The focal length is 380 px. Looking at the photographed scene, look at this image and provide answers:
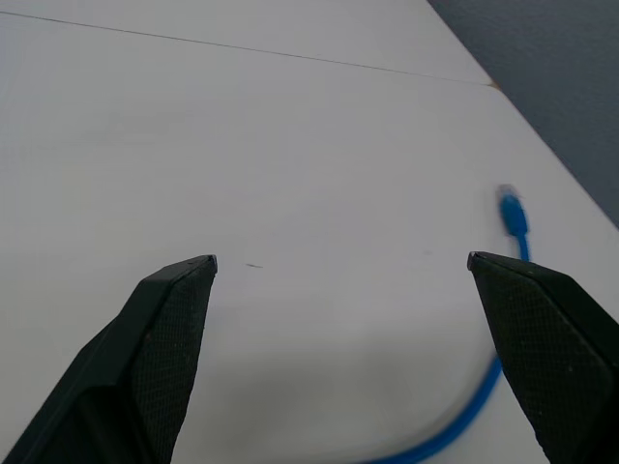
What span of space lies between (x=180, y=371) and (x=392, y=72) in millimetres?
319

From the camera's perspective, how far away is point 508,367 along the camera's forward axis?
0.083 m

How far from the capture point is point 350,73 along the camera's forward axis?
0.309m

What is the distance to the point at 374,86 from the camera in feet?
1.004

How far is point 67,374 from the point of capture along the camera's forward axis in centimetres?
5.9

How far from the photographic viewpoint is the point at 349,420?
0.455 ft

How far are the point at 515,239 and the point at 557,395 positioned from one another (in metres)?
0.182

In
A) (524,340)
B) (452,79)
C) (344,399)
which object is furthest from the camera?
(452,79)

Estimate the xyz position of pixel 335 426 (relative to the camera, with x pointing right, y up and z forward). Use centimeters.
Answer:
(1.2, -6.9, 13.5)

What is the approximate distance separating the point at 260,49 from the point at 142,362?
11.39 inches

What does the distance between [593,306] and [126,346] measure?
8.0 cm

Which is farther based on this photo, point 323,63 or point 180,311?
point 323,63

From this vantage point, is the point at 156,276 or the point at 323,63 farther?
the point at 323,63

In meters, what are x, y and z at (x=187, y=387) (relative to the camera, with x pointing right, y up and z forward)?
(-0.024, -0.033, 0.081)

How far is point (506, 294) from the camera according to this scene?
0.084 m

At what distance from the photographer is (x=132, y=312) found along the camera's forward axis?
6.8cm

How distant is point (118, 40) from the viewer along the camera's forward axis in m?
0.258
